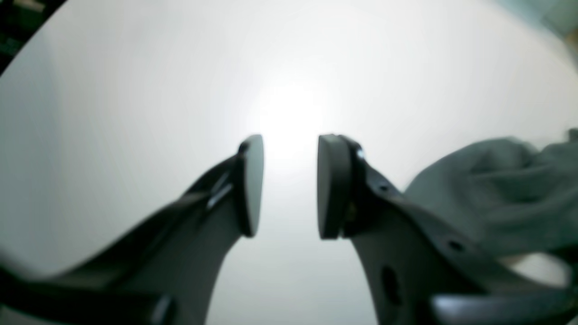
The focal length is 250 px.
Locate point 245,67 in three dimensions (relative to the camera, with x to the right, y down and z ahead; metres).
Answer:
(-0.061, -0.123, 0.310)

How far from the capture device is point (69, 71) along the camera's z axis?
0.822 feet

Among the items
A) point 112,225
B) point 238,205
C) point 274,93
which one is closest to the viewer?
point 238,205

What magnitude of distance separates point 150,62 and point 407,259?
0.32m

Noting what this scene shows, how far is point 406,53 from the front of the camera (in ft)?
1.32

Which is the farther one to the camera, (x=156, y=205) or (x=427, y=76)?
(x=427, y=76)

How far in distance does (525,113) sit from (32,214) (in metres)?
0.66

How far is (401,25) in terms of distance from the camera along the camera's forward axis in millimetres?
435

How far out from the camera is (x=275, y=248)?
0.756 feet

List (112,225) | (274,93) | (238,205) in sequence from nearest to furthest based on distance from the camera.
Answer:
(238,205)
(112,225)
(274,93)

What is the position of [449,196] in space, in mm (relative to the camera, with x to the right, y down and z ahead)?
(188, 38, 296)

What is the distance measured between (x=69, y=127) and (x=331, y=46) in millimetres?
332

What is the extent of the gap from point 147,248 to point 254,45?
32.7 centimetres

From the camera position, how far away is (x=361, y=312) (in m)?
0.23

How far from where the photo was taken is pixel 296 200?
0.26 metres

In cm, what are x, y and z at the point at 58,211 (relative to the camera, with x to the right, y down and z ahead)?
(-19.4, 3.8, 19.9)

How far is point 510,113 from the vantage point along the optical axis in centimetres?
40.8

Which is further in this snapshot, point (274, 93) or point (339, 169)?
point (274, 93)

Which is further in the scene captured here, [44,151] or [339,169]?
[44,151]

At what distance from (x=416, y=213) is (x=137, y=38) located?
1.147 ft

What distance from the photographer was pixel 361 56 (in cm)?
37.4

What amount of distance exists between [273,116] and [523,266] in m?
0.34

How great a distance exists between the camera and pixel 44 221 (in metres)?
0.19
